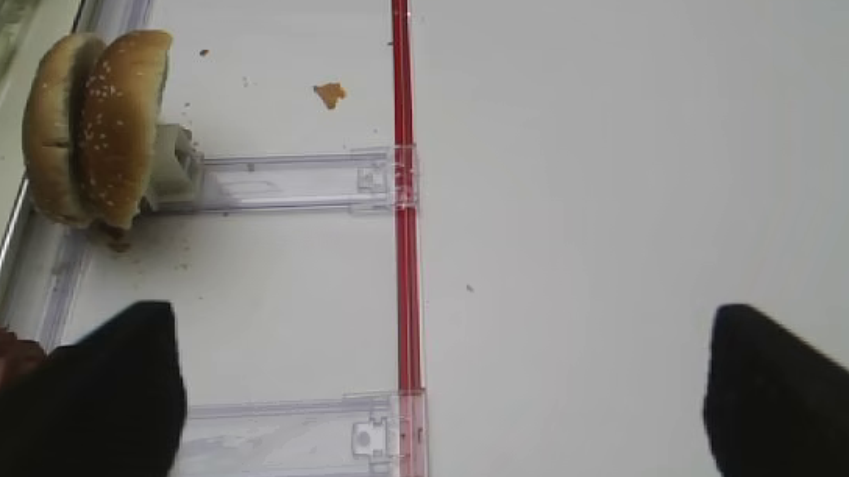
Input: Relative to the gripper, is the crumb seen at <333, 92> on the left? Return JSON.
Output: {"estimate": true}
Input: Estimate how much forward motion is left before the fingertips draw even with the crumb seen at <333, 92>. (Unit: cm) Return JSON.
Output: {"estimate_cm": 33.0}
